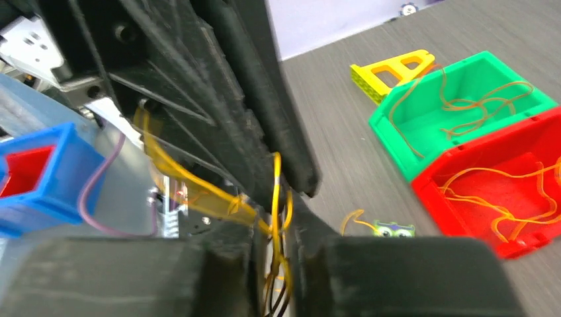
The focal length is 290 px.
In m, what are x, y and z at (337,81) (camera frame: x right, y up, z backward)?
(0.108, 0.151, -0.554)

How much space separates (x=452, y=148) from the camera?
1.093ft

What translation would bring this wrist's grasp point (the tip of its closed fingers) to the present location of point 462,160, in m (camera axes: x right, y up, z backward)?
(0.221, 0.016, -0.193)

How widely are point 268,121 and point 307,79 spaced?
0.508 meters

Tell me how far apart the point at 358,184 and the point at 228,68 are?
367 millimetres

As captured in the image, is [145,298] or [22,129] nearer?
[145,298]

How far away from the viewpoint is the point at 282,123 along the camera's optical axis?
0.313ft

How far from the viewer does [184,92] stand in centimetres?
10.0

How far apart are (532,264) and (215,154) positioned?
390 mm

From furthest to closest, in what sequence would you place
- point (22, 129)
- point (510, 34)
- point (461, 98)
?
point (22, 129) → point (510, 34) → point (461, 98)

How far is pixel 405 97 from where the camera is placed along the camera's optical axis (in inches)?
16.32

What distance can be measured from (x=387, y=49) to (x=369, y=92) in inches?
5.07

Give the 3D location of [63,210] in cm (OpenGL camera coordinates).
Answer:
(-37.5, -8.7, -48.6)

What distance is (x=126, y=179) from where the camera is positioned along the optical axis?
55.5 centimetres

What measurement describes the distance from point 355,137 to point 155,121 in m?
0.395

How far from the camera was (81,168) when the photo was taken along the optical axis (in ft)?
1.727

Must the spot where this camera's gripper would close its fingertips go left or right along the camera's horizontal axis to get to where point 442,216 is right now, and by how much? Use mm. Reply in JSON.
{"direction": "right", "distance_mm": 192}

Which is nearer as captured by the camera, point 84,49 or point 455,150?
point 84,49

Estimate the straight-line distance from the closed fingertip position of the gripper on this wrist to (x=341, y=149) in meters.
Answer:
0.335

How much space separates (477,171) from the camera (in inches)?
15.10

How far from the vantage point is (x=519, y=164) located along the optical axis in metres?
0.376

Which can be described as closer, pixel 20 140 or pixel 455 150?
pixel 455 150

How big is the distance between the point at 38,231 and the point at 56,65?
380mm

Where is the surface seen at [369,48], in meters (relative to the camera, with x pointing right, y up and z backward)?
(0.178, 0.227, -0.581)

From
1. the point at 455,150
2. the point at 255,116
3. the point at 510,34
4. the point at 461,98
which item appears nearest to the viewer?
the point at 255,116

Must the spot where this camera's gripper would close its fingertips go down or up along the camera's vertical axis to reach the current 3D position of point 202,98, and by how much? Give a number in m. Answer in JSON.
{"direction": "up", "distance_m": 0.036}

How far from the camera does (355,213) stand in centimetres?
40.3
